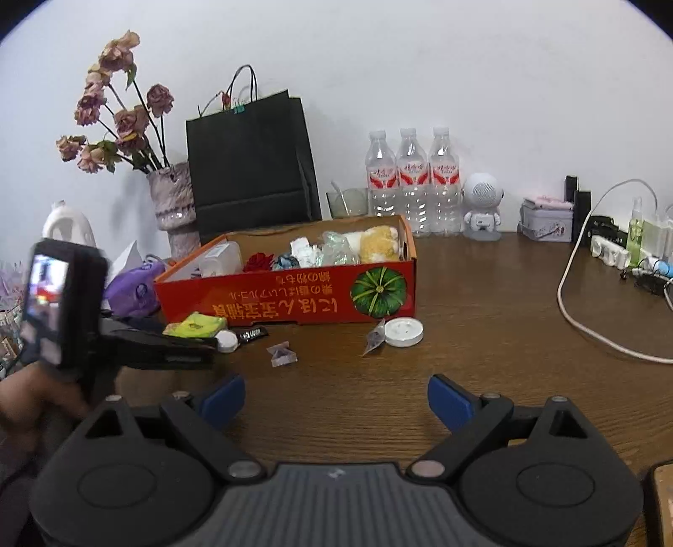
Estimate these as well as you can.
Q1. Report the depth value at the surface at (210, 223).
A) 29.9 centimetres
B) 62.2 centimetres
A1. B

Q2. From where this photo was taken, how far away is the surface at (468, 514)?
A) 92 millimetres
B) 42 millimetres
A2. B

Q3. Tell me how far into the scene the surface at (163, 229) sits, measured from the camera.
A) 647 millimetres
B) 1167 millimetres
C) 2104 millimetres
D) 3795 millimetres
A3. A

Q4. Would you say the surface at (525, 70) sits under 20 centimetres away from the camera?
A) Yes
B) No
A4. B

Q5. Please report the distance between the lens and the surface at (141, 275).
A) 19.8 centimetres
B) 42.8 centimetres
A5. B

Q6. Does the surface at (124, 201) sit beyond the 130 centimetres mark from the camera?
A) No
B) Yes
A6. A

